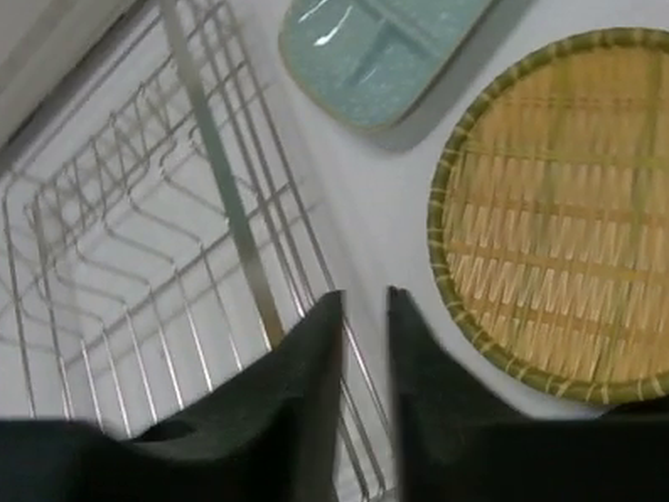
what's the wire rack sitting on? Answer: The wire rack is on a white surface.
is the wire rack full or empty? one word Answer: Empty
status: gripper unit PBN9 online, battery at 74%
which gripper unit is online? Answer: Gripper unit PBN9 is online.
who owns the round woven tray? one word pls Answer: Unknown
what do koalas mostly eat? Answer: Koalas mostly eat eucalyptus leaves.
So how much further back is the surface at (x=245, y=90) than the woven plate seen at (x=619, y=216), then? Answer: 20.1 centimeters
